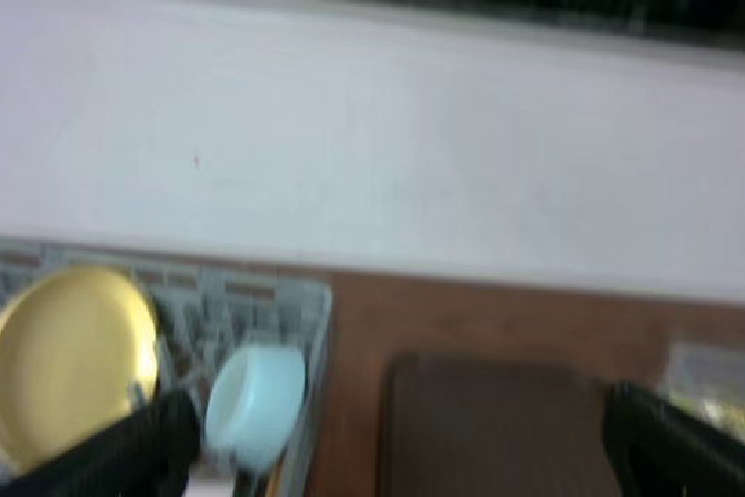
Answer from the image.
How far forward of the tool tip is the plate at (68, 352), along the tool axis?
25.0 cm.
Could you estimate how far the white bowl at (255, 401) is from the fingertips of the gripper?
32.2 cm.
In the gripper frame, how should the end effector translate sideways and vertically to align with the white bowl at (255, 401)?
11.6 cm to the left / 21.1 cm down.
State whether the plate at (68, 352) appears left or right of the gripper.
Left.
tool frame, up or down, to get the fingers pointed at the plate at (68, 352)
Down.
